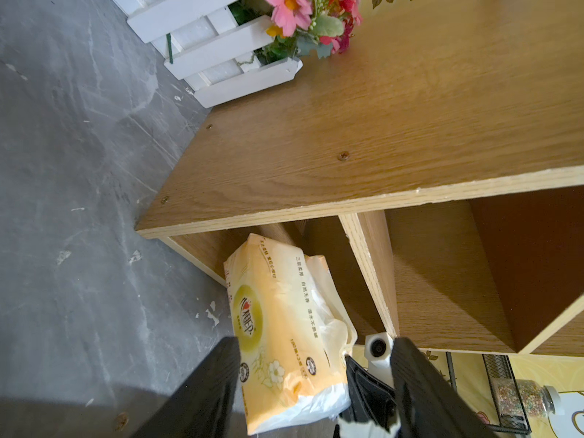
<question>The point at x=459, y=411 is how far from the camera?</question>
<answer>59 millimeters.</answer>
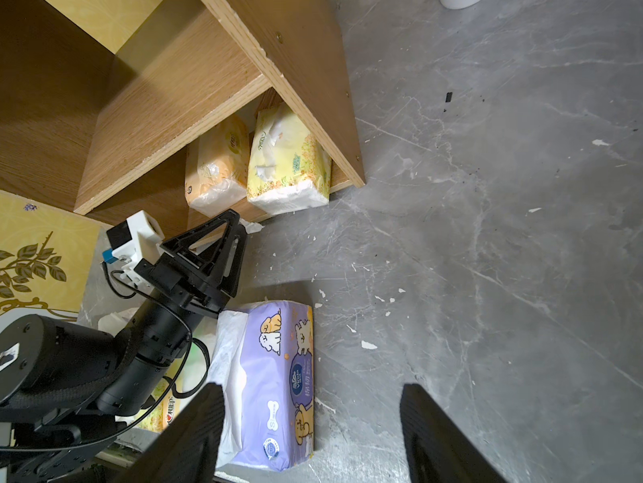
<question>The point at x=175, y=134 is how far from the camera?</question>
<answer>228 millimeters.</answer>
